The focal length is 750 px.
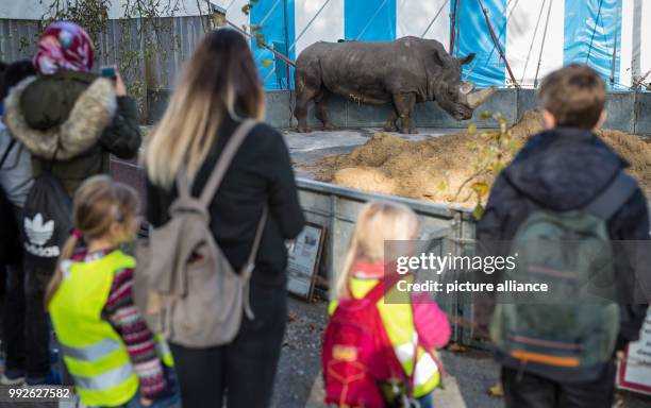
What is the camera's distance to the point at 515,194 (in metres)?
2.13

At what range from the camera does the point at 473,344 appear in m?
3.96

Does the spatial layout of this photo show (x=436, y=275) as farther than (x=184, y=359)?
Yes

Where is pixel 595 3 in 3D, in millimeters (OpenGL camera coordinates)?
(4602, 3422, -12836)

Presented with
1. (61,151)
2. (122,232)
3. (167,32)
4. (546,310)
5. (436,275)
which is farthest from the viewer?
(167,32)

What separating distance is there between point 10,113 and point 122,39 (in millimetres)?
6702

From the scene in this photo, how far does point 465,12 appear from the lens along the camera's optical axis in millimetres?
13164

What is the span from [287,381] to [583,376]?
192 centimetres

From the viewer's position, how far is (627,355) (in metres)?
3.37

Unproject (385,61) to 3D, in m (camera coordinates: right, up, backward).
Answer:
(0.93, 2.22, -11.69)

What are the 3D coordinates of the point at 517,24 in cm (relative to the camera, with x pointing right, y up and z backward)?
(332, 310, -1302)

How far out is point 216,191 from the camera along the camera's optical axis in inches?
83.9

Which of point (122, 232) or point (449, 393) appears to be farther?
point (449, 393)

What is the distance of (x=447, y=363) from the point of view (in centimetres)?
383

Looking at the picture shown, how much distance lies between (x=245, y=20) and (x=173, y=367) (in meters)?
11.3

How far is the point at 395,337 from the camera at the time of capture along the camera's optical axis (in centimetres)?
242

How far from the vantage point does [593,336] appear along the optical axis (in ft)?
6.64

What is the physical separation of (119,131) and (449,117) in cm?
1000

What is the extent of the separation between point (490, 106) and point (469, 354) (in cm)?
870

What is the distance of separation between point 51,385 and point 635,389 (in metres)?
2.61

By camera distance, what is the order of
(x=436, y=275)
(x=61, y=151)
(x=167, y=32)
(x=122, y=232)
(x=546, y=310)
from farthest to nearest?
(x=167, y=32)
(x=436, y=275)
(x=61, y=151)
(x=122, y=232)
(x=546, y=310)

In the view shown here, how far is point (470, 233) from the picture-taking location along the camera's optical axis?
3887 mm

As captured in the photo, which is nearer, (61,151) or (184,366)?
(184,366)
